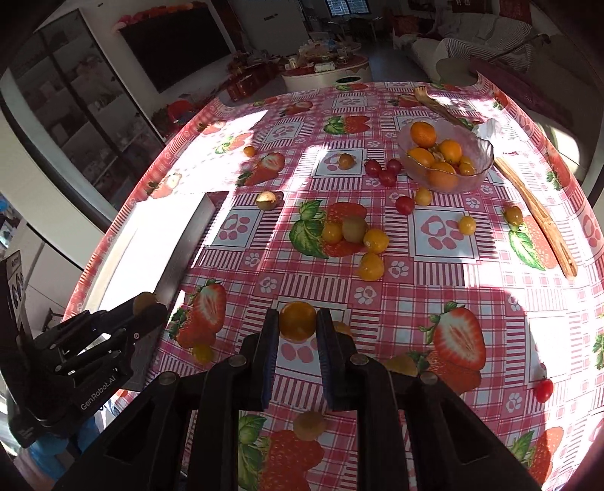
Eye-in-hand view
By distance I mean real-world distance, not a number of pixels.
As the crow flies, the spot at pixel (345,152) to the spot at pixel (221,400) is 13.5 in.
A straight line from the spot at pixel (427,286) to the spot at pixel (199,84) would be 127.8 in long.
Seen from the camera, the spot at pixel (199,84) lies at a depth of 84.2 in.
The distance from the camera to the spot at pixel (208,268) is 10.7 in.
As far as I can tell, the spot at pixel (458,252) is 7.4 in from the camera.
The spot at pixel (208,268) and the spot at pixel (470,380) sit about 11.8 in from each other.
